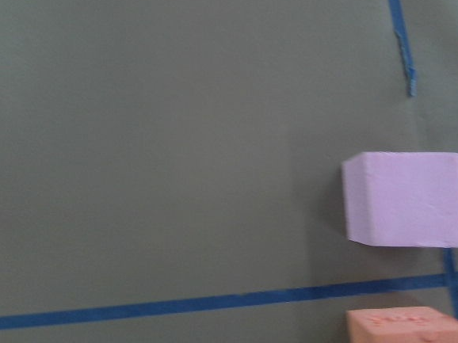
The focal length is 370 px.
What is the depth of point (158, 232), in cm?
30.0
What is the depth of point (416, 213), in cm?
24.4
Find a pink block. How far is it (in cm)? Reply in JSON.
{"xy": [406, 198], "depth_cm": 24.6}
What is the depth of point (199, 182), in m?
0.31
